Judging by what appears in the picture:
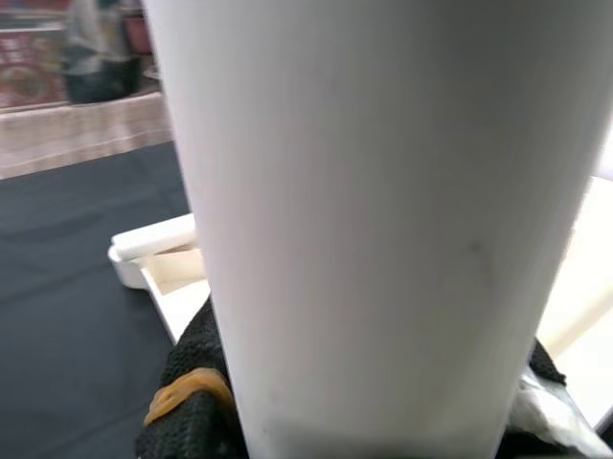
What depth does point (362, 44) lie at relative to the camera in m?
0.037

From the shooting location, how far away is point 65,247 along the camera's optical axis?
42.1 cm

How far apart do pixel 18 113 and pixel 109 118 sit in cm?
18.4

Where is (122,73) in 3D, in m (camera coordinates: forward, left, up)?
(0.960, 0.461, 0.381)

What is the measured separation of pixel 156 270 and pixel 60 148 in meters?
0.790

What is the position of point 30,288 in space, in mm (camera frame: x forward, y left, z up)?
(366, 263, -60)

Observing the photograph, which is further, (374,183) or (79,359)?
(79,359)

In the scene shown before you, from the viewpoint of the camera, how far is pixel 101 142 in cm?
95.3

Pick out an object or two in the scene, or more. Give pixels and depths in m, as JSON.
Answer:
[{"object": "leg", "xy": [373, 219], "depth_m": 0.044}]

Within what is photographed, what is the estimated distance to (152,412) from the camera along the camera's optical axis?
0.065 m

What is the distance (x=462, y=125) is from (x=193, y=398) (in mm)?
59

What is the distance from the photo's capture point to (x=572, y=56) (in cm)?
3.8

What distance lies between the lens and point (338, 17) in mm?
37

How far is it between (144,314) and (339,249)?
0.332 m

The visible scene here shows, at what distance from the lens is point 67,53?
883 mm

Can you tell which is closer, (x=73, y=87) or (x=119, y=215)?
(x=119, y=215)

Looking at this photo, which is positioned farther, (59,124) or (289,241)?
(59,124)

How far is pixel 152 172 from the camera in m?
0.574
